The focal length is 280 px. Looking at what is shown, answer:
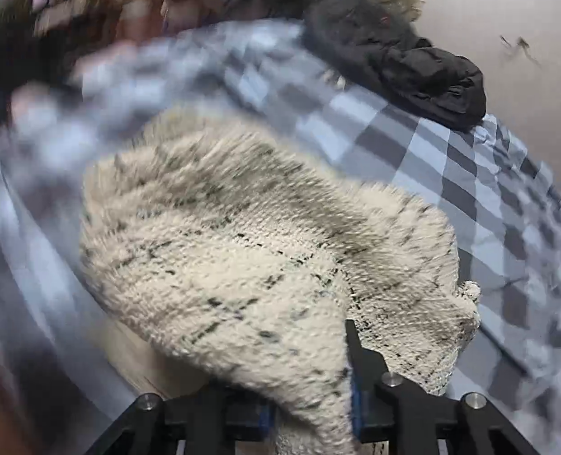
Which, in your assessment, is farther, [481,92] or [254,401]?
[481,92]

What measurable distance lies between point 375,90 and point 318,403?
0.68 meters

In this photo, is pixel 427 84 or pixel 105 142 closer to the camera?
pixel 105 142

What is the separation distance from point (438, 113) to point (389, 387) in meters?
0.72

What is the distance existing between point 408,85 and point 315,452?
28.39 inches

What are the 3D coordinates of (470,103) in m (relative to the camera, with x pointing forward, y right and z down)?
(0.574, 0.501, -0.361)

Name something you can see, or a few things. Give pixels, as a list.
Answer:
- cream knit garment (242, 244)
- bedspread (468, 167)

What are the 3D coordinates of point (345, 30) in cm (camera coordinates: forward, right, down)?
(60.1, 15.5, -54.2)

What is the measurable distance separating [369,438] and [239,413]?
1.41 inches

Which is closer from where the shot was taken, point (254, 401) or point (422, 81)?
point (254, 401)

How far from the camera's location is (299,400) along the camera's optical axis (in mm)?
66

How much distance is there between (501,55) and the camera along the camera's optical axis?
1161 millimetres

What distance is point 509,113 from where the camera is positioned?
1.36 meters

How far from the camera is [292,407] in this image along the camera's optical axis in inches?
2.59

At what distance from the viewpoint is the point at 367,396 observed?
65 mm

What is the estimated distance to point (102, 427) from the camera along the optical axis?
0.17 metres

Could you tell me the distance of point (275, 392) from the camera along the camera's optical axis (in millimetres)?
66

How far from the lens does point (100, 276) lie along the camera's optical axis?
0.07 meters
